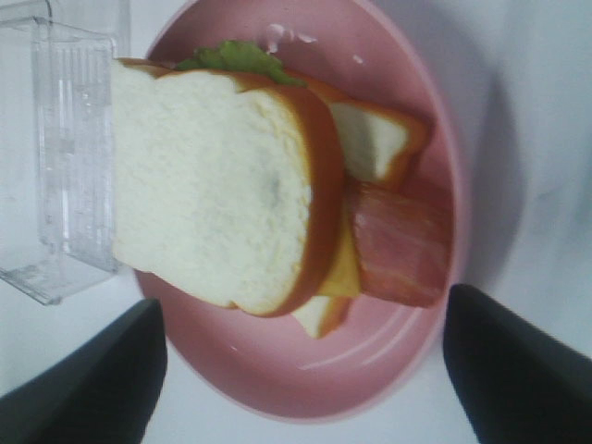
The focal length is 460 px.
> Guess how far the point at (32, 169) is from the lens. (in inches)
15.7 in
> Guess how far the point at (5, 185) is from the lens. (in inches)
15.9 in
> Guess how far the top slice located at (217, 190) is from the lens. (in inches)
7.4 in
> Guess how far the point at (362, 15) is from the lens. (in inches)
6.9 in
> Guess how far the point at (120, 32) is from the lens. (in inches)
12.0 in
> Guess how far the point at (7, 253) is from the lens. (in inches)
16.0 in
